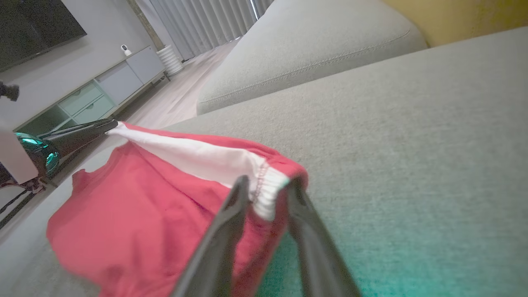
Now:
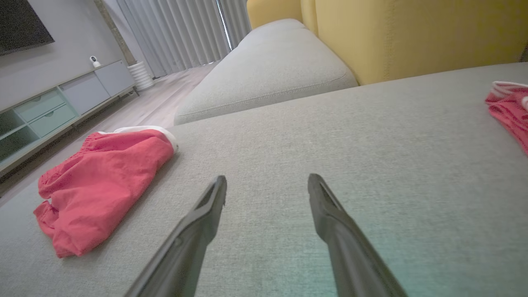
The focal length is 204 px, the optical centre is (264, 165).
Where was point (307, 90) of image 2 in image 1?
[356, 57]
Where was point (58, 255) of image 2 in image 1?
out of view
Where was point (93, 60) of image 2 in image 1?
[124, 49]
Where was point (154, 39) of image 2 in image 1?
[179, 20]
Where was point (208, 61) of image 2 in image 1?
[235, 36]
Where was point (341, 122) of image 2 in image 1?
[446, 111]
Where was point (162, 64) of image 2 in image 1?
[189, 46]
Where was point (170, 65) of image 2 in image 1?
[198, 46]
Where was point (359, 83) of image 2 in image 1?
[428, 43]
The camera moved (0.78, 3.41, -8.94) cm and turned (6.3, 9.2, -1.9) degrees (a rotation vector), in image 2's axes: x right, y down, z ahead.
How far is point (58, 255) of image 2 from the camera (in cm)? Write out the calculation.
Match in image 1: out of view, so can't triangulate
Depth by eye ≈ 18.8 cm
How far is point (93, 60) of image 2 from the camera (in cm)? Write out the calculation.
Match in image 1: (124, 49)
Lens distortion: too large to triangulate
Depth by eye ≈ 242.0 cm
